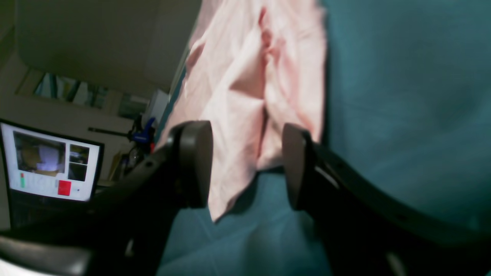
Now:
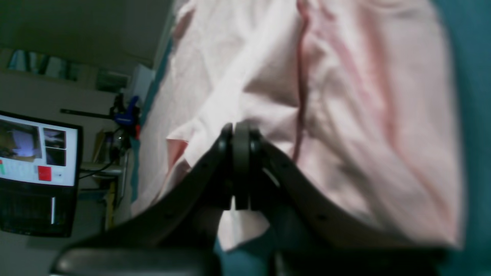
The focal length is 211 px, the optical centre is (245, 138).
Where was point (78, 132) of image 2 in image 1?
[100, 148]
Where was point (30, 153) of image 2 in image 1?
[53, 167]
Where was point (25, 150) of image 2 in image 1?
[50, 165]
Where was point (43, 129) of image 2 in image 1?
[70, 145]
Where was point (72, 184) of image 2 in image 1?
[88, 199]
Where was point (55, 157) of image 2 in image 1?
[76, 172]
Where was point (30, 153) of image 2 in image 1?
[53, 168]
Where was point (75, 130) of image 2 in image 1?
[98, 147]
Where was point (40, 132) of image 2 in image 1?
[67, 148]
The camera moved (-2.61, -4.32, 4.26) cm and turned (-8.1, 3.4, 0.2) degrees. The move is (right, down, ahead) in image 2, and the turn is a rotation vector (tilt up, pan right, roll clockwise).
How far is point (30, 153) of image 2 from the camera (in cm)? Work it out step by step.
In image 1: (53, 167)
Lens distortion: small
Without the rotation = (53, 167) rotated by (8.1, -3.4, -0.2) degrees = (31, 139)
Parallax in y = 139 - 153 = -14 px
Pixels from centre = 139 - 138 = 1 px
Depth = (focal length · move down - pixels from centre · move ahead) / parallax = (211 · (-4.32) - 1 · 4.26) / (-14) = (-911.52 - 4.26) / (-14) = -915.78 / (-14) = 65.4 cm
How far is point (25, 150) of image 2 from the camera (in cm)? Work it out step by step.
In image 1: (50, 165)
Lens distortion: small
Without the rotation = (50, 165) rotated by (8.1, -3.4, -0.2) degrees = (27, 136)
Parallax in y = 136 - 150 = -14 px
Pixels from centre = 136 - 138 = -2 px
Depth = (focal length · move down - pixels from centre · move ahead) / parallax = (211 · (-4.32) - (-2) · 4.26) / (-14) = (-911.52 - (-8.52)) / (-14) = -903 / (-14) = 64.5 cm
